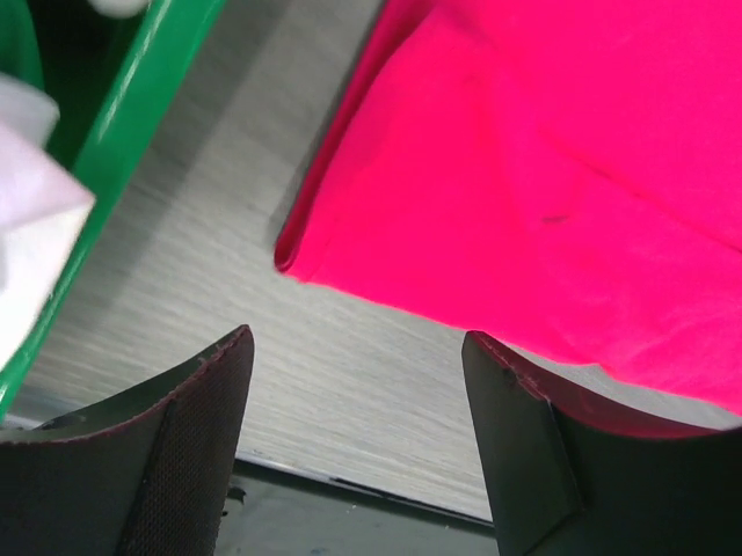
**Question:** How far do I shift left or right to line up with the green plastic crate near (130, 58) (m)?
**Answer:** left 0.048 m

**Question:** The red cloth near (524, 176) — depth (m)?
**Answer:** roughly 0.208 m

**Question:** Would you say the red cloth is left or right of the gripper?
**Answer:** right

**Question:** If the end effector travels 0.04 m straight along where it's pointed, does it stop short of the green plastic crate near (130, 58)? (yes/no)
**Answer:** no

